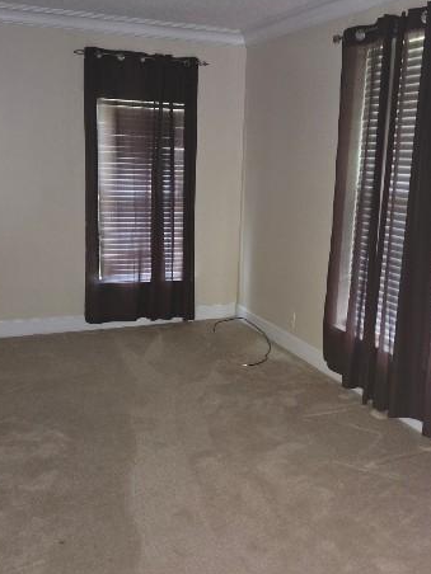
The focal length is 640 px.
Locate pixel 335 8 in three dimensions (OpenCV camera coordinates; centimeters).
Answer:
(75, -174, 397)

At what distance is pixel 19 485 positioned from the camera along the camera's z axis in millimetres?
2899

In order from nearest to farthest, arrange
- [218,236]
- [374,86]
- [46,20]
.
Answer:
[374,86]
[46,20]
[218,236]

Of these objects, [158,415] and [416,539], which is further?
[158,415]

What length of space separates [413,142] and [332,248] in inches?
38.0

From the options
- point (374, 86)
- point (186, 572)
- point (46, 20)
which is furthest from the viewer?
point (46, 20)

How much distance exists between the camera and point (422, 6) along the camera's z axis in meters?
3.26

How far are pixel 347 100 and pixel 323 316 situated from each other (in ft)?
4.57

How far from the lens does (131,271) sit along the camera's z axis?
5.14 meters

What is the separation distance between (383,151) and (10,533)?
2612mm

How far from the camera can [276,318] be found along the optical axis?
16.4 ft

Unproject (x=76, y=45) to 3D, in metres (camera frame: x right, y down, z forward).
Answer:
(-1.02, -1.78, 4.79)

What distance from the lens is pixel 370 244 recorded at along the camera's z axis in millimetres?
3561

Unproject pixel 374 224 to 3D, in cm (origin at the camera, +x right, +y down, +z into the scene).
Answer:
(89, -35, 355)

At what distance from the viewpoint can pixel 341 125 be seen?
12.6 feet

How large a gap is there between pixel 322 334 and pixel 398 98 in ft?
5.48

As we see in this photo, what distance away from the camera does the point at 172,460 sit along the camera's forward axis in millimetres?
3146

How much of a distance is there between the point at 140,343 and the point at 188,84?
6.69 feet

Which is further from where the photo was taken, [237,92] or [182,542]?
[237,92]

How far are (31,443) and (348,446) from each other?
164 centimetres

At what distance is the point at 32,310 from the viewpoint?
16.6 feet

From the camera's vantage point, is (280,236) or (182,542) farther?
(280,236)

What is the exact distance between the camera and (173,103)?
497 centimetres
